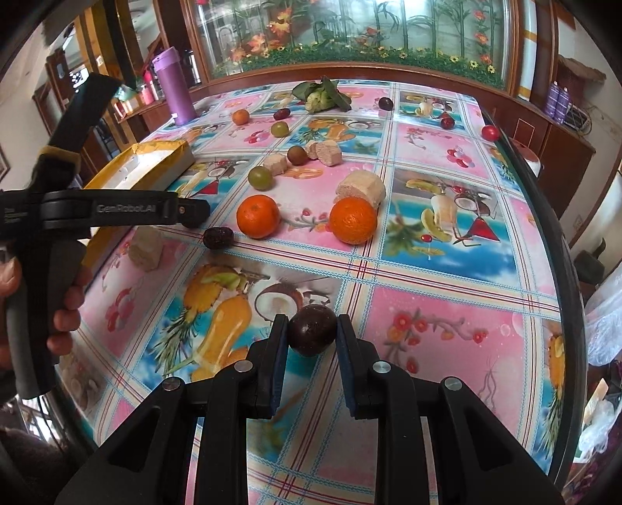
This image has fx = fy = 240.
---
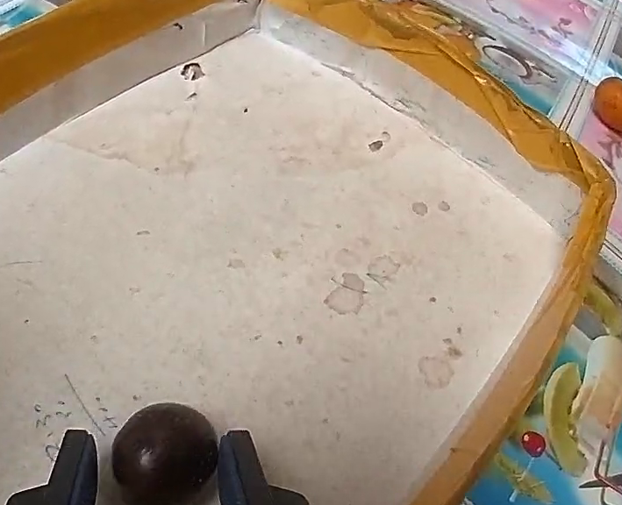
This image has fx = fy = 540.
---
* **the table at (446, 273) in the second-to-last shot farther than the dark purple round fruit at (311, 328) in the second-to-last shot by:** 4.7 cm
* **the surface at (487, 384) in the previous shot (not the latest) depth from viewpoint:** 10.1 cm
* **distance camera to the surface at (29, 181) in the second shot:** 17.3 cm
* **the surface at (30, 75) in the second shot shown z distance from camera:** 16.9 cm
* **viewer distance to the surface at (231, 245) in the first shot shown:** 19.4 cm
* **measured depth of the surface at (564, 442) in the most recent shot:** 15.6 cm
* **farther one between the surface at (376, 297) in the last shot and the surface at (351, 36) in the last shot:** the surface at (351, 36) in the last shot
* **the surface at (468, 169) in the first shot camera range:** 22.6 cm
